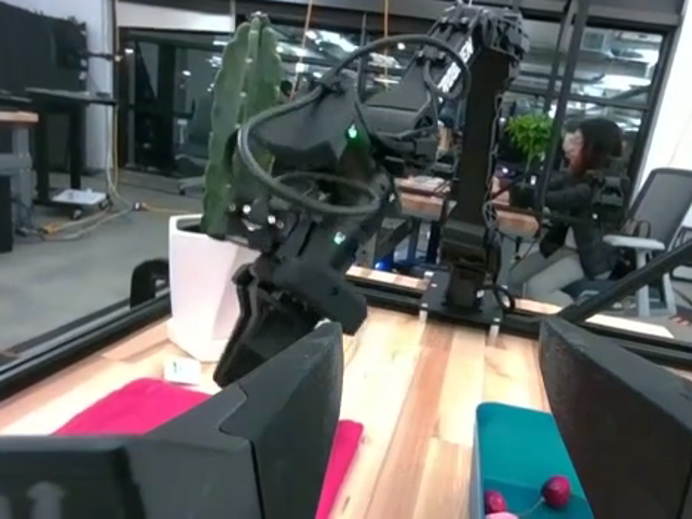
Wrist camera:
Query: Ignoring left and right, is the white pot at (x=207, y=259) up or down from the red cloth at (x=139, y=407) in the picture?
Result: up
Query: Is my hand over to the right of the red cloth at (x=139, y=407)? Yes or no?
Result: yes
Query: Keeping the white pot at (x=207, y=259) fixed, does the gripper need to slide rightward to come in line with it? Yes or no?
Result: no
Query: fingertips short of the white pot at (x=207, y=259) after moving the gripper 8 in forward? Yes or no?
Result: yes
